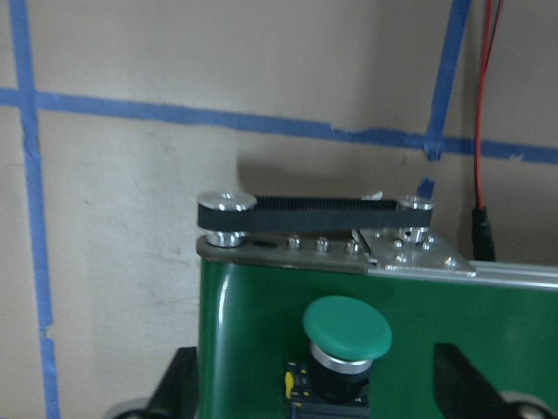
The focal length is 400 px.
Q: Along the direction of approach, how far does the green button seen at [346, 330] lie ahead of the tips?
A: About 20 millimeters.
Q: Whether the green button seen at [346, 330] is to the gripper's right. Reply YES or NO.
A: YES.
